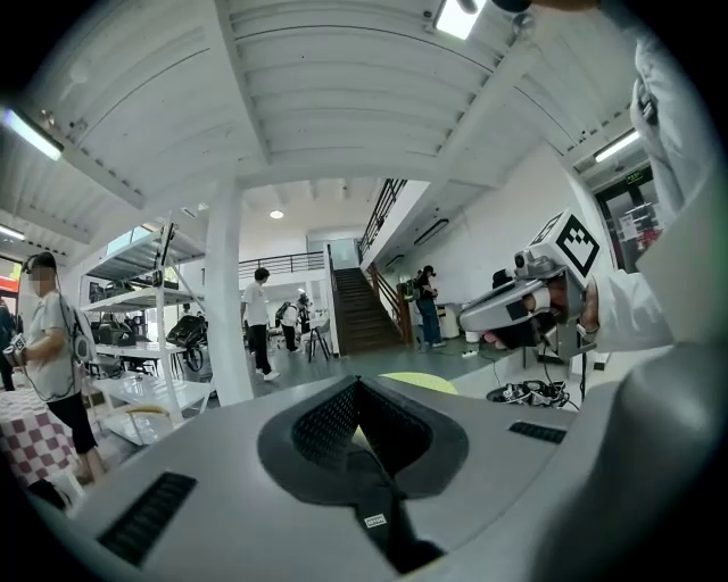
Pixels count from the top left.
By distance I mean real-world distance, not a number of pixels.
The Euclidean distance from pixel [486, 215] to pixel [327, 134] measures 254 centimetres.
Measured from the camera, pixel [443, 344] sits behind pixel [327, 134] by 140 centimetres.
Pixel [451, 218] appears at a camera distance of 307 centimetres.
